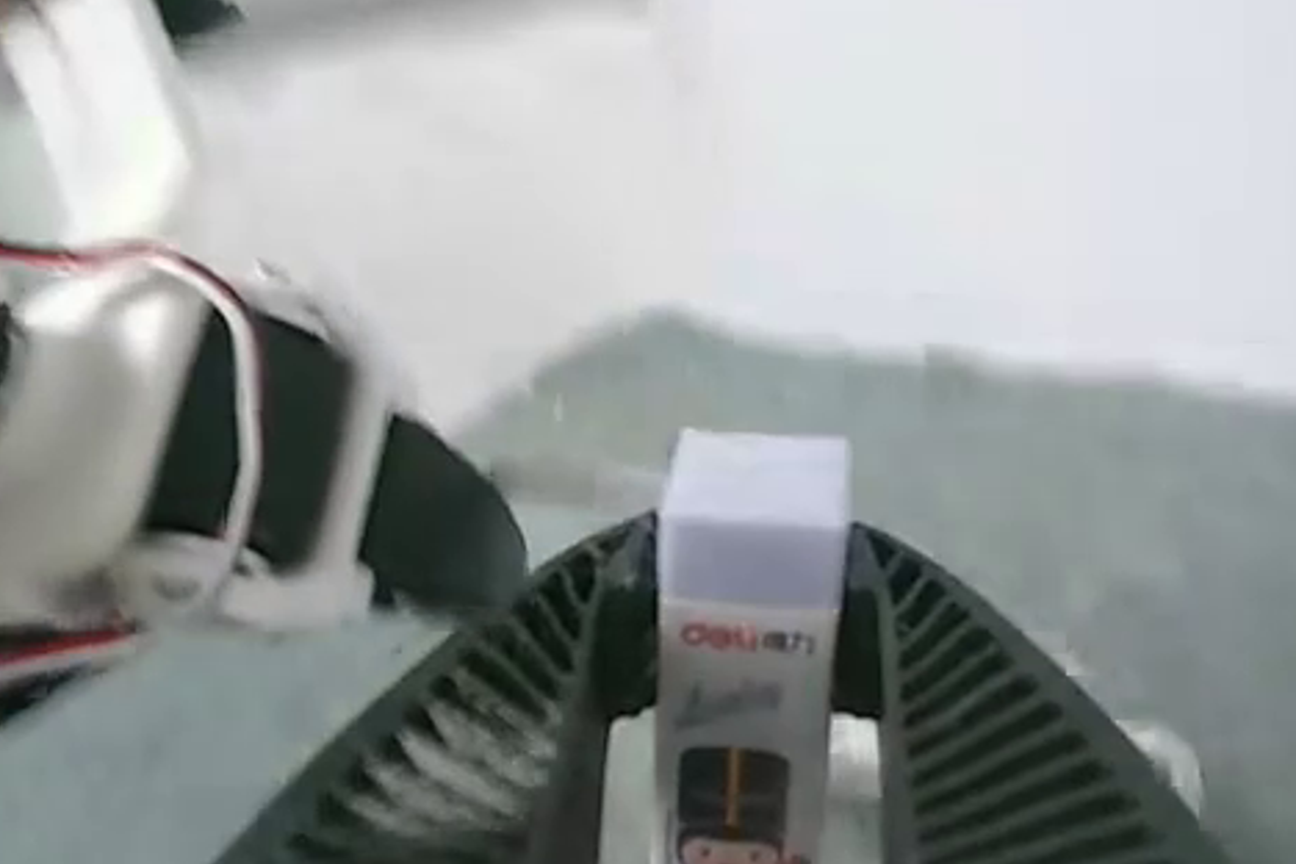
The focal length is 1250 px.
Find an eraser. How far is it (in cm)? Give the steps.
Location: (749, 674)
Opposite edges: (656, 697), (828, 700)
Size in the image = √((828 - 656)² + (700 - 697)²) = 172 px
Physical size ≈ 1.6 cm
Depth = focal length · physical size / size in the image = 1250 · 1.6 / 172 = 11.6 cm
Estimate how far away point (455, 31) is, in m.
0.780
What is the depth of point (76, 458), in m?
0.157
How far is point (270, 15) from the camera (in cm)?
92.0
